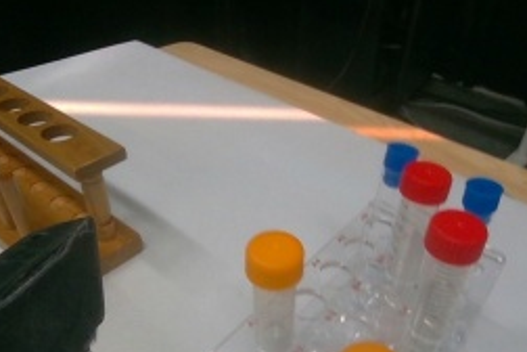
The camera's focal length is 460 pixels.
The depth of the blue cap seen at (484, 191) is 8in.
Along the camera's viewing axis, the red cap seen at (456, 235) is 6in out.
